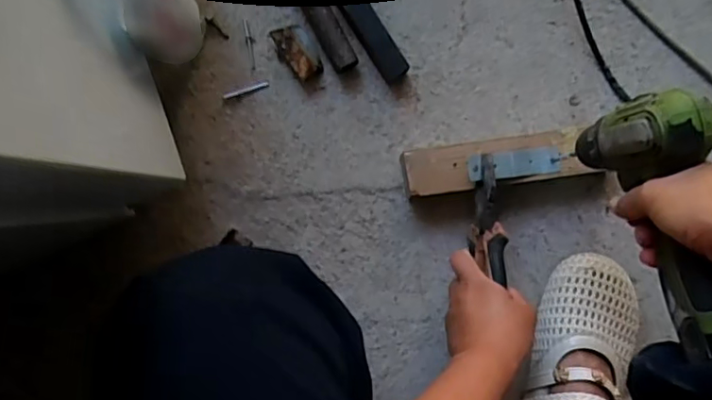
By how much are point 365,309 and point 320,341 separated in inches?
8.70

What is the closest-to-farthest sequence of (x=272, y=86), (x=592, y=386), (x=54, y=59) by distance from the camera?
(x=54, y=59) < (x=592, y=386) < (x=272, y=86)

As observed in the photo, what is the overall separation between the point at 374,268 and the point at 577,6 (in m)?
0.35

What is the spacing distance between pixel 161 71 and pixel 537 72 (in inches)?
15.76

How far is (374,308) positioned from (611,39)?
1.276ft

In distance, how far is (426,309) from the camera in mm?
614

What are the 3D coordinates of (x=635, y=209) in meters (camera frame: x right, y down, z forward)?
(0.198, 0.007, 0.404)

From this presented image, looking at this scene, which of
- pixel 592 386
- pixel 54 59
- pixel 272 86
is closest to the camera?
pixel 54 59

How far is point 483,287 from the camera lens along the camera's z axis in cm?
51.6

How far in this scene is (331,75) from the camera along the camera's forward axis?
0.60 meters

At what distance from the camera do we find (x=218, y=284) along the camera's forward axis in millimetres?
372

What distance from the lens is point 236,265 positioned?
1.267 feet

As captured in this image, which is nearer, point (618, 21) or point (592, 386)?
point (592, 386)

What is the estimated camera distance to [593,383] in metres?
0.54

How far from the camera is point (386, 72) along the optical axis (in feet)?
1.95

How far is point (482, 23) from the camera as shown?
2.022ft

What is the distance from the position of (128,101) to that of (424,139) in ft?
0.97

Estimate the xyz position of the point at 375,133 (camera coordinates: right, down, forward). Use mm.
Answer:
(21, -71, 606)

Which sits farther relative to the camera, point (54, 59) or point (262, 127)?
point (262, 127)

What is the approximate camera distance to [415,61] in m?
0.61

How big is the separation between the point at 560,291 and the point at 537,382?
0.10m

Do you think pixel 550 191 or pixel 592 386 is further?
pixel 550 191

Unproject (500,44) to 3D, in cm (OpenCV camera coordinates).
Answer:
(15.6, -16.9, 61.9)
